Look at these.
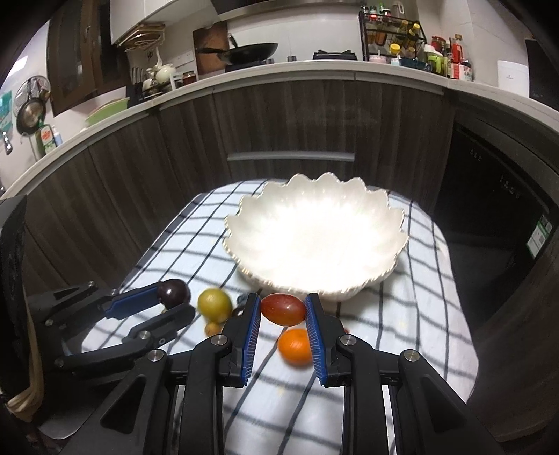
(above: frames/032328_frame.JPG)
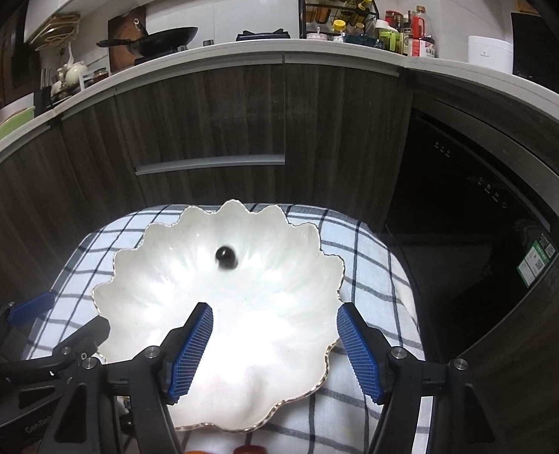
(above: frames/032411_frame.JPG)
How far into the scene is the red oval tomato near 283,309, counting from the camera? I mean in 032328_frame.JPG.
The range from the camera to the red oval tomato near 283,309 is 0.11 meters.

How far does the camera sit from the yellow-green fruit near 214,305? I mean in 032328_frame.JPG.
From where the picture was taken, the yellow-green fruit near 214,305 is about 0.25 meters away.

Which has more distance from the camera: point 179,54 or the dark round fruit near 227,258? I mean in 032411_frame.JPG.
Seen from the camera, of the dark round fruit near 227,258 and point 179,54 the further one is point 179,54.

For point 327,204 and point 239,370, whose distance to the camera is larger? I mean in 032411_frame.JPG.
Between point 239,370 and point 327,204, the one that lies farther from the camera is point 327,204.

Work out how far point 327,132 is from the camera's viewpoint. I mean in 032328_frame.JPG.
The z-distance from the camera to point 327,132 is 0.76 meters.

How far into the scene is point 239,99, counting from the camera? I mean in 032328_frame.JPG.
The depth of point 239,99 is 0.74 meters.

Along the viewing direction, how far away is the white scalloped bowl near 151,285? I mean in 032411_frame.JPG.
From where the picture was taken, the white scalloped bowl near 151,285 is about 0.27 meters away.

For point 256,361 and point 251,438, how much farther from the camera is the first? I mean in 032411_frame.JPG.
The extra depth of point 256,361 over point 251,438 is 0.06 meters.

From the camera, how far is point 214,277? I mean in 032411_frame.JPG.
The distance from the camera to point 214,277 is 0.29 meters.

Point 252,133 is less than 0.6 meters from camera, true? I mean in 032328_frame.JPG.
no

